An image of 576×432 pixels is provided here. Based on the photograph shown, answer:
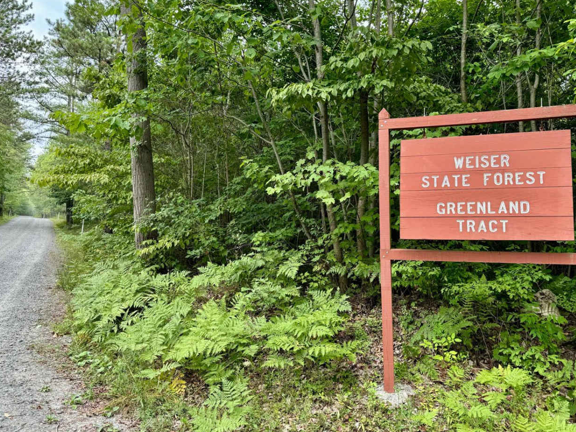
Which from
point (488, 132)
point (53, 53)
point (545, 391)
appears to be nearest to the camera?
point (545, 391)

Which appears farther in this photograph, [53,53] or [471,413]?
[53,53]

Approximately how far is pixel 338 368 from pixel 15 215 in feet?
204

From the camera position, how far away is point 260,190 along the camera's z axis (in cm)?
736

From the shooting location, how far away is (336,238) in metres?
5.09

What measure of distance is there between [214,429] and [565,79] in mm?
6262

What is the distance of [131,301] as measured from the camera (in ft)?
16.2

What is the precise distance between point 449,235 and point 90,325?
4856 millimetres

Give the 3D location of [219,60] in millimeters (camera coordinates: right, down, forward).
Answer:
(-1077, -2448, 5310)

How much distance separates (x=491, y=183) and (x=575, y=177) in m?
3.24

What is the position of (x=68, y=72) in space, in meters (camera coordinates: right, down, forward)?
(-10.65, -6.97, 16.14)

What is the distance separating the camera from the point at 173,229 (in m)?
6.65

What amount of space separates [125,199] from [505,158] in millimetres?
9216

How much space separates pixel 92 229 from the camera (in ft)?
52.3

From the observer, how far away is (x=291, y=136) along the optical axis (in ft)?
22.4

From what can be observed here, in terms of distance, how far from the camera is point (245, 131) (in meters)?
6.39

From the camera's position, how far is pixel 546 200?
2.88 m

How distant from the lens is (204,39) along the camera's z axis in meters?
5.17

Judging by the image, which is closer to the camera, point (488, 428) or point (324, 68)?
point (488, 428)

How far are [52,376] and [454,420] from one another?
4113mm

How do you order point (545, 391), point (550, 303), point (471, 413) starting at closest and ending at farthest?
point (471, 413) < point (545, 391) < point (550, 303)

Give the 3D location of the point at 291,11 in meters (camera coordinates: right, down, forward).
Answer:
(0.06, -3.63, 6.04)
